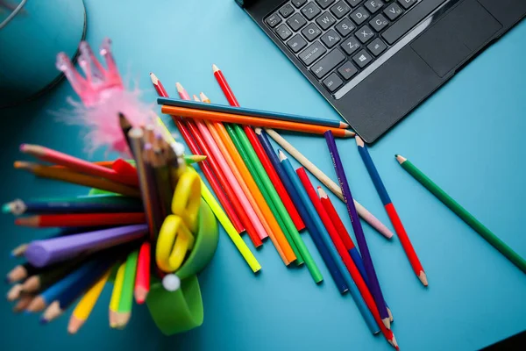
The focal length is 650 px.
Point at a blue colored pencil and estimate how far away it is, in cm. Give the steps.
Position in the image: (358, 231)
Opposite edges: (327, 131), (388, 327)
Size in the image = sqrt((388 - 327)^2 + (327 - 131)^2) = 205 px
True size ≈ 17.5 cm
Distance from the camera = focal length * true size / size in the image = 650 * 17.5 / 205 = 55.5 cm
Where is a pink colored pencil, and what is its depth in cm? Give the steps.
Position in the image: (227, 171)
Opposite edges: (176, 83), (264, 238)
Size in the image = sqrt((264 - 176)^2 + (238 - 83)^2) = 178 px
True size ≈ 15.5 cm
Distance from the camera = focal length * true size / size in the image = 650 * 15.5 / 178 = 56.6 cm
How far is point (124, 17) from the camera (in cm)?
64.1
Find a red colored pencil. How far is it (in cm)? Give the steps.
Position in the image: (202, 164)
Opposite edges: (152, 73), (241, 231)
Size in the image = sqrt((241 - 152)^2 + (231 - 73)^2) = 181 px
True size ≈ 16.0 cm
Distance from the camera = focal length * true size / size in the image = 650 * 16.0 / 181 = 57.5 cm
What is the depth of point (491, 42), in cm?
61.1
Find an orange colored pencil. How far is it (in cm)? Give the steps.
Position in the image: (253, 120)
Opposite edges: (160, 110), (353, 134)
Size in the image = sqrt((353 - 160)^2 + (134 - 110)^2) = 194 px
True size ≈ 17.3 cm
Distance from the camera = focal length * true size / size in the image = 650 * 17.3 / 194 = 58.0 cm
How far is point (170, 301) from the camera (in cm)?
46.0
